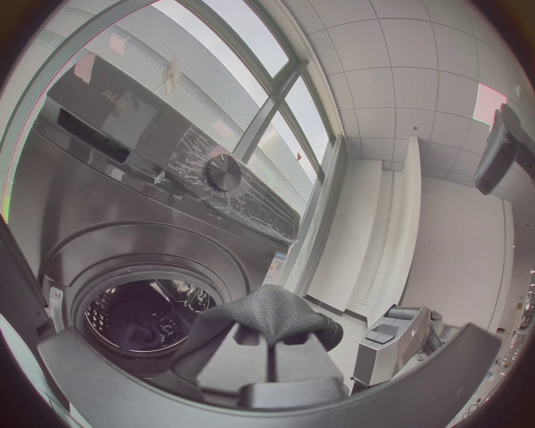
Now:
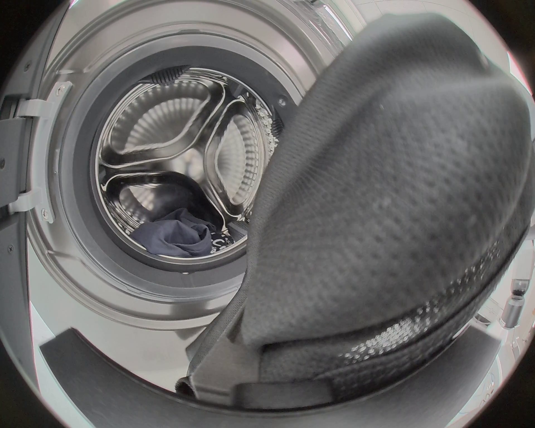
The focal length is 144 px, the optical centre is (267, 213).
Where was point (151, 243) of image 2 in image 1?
[122, 343]
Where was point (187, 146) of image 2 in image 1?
hidden
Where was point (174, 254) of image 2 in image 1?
[136, 349]
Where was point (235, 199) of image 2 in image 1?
[181, 290]
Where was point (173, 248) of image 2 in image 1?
[135, 345]
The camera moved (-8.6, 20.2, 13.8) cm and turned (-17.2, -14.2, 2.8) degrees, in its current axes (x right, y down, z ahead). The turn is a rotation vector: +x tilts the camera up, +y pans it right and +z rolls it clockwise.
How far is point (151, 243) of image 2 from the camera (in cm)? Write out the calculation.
Same point in image 1: (122, 343)
Lens distortion: too large to triangulate
Depth: about 18.8 cm
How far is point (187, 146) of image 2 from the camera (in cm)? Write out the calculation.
Same point in image 1: hidden, so can't triangulate
Depth: about 32.3 cm
